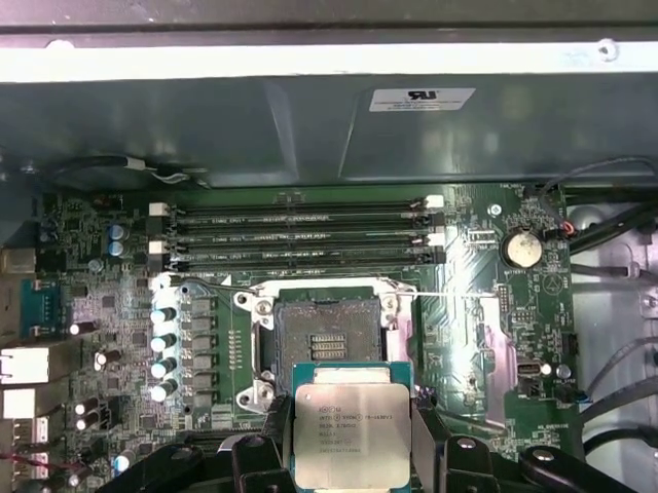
From the camera, how far is the cpu at [352, 437]?
A) 38.1 cm B) 23.9 cm C) 60.7 cm D) 15.0 cm

D

Of the motherboard socket at [324, 337] and the point at [342, 446], which lies nearer to the camera?
A) the motherboard socket at [324, 337] B) the point at [342, 446]

B

How far back from the lens is the point at [462, 374]?
A) 23.3 cm B) 14.7 cm

A

Which is farther away in this picture, the point at [644, 262] or the point at [398, 465]?
A) the point at [644, 262] B) the point at [398, 465]

A

Of the point at [567, 196] and the point at [428, 199], which sits deeper in the scene?
A) the point at [428, 199] B) the point at [567, 196]

B

Has the point at [178, 400] got more than 30 cm of space between it and the camera?
A) No B) Yes

A

